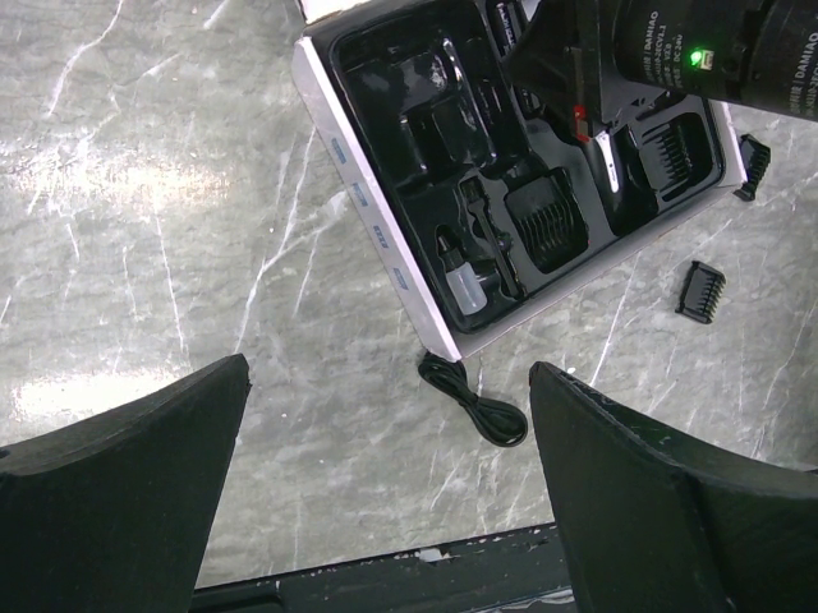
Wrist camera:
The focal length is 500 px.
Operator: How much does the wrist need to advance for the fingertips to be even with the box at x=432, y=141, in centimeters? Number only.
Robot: 21.6
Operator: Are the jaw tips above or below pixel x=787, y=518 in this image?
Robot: above
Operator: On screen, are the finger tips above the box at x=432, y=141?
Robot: no
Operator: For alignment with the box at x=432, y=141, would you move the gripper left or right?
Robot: right
